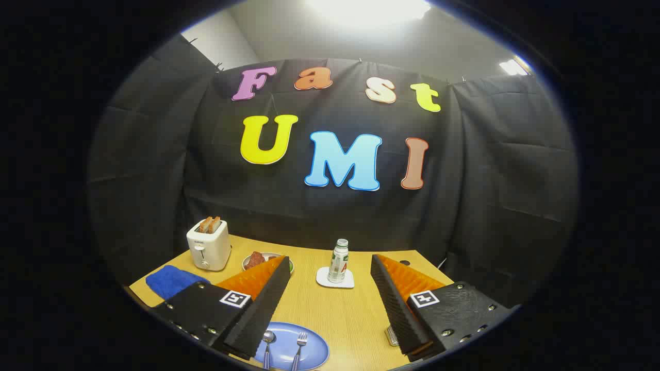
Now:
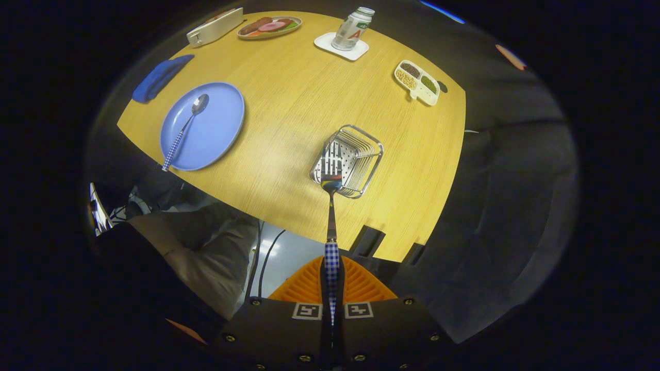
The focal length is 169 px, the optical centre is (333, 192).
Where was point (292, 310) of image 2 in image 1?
on the gripper
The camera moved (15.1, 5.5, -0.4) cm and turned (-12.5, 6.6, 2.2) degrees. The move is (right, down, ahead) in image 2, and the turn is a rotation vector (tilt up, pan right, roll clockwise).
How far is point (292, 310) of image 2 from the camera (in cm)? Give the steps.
In image 1: it moves with the camera, so can't triangulate
Estimated depth ≈ 5.8 cm
